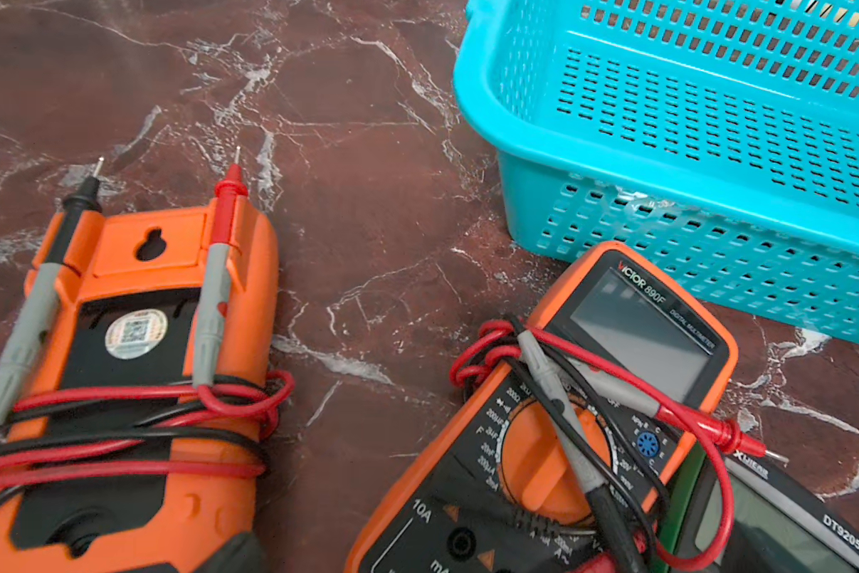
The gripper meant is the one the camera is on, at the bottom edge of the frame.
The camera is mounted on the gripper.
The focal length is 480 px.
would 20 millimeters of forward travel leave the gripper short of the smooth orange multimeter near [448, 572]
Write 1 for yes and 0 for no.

1

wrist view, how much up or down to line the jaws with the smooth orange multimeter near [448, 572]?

Down by 67 millimeters.

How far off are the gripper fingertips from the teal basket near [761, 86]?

387 millimeters.

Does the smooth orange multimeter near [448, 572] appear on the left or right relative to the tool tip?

Left.

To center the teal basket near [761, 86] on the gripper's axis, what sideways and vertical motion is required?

Right by 203 millimeters, up by 45 millimeters.

